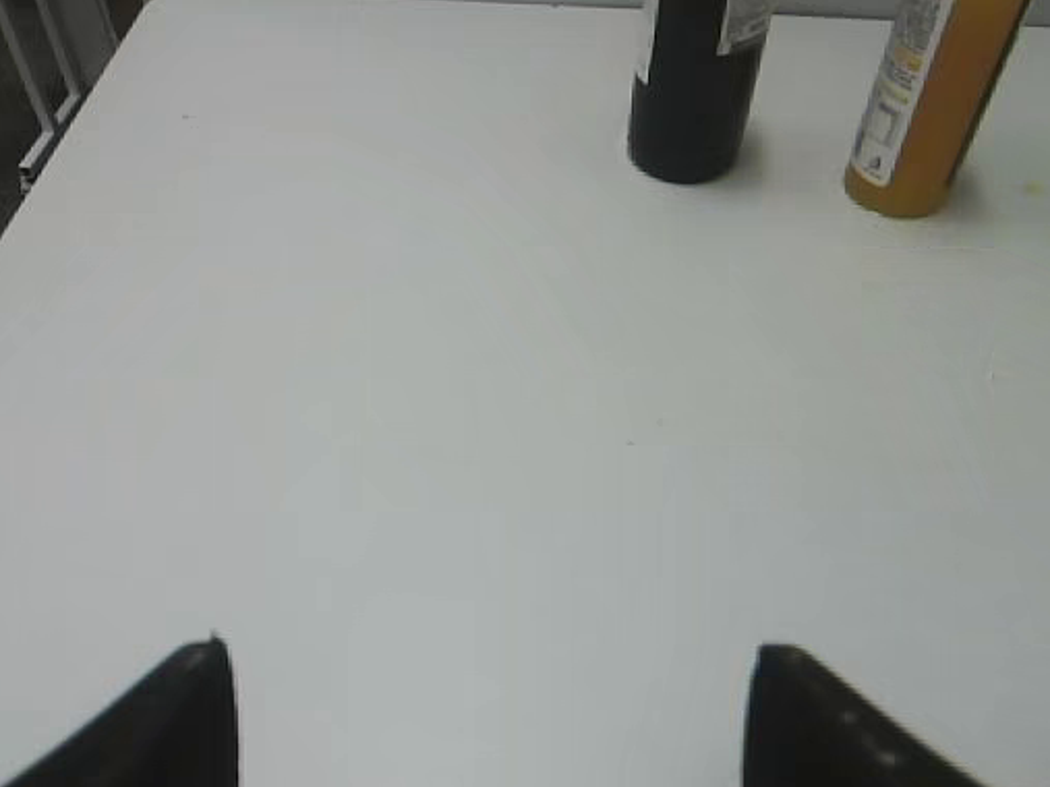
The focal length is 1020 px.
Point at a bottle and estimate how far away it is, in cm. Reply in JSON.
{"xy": [953, 34], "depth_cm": 44.1}
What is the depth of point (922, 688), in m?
0.346
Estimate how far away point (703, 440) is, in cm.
41.6
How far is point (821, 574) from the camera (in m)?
0.375
